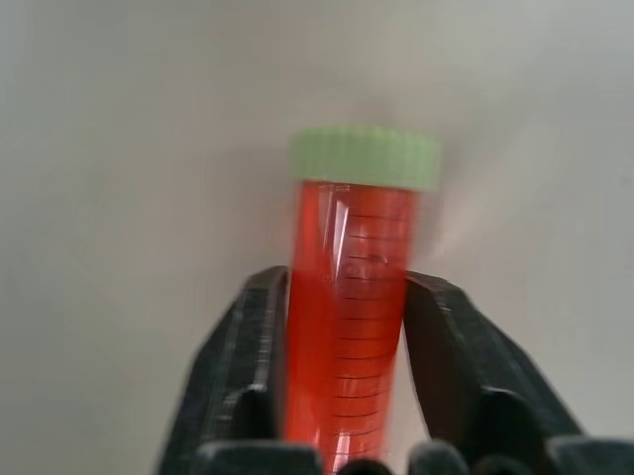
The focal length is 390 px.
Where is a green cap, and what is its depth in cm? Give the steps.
Location: (362, 155)
Edge pixels: (362, 183), (367, 126)
Apparent size = sqrt((367 - 362)^2 + (183 - 126)^2) = 57 px
True size ≈ 1.2 cm
Depth = focal length * true size / apparent size = 390 * 1.2 / 57 = 8.2 cm
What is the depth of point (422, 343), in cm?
8.4
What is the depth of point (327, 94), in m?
0.11
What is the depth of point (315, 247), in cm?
8.8
